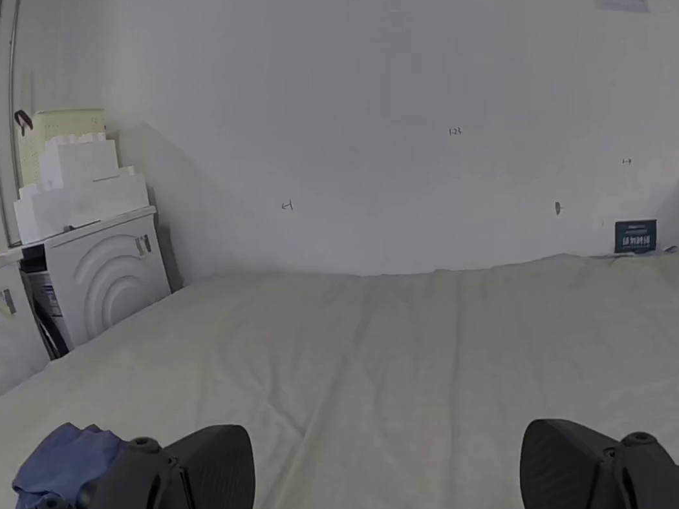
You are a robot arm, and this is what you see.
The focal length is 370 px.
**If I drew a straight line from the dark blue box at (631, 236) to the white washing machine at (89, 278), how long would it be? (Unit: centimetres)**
193.3 cm

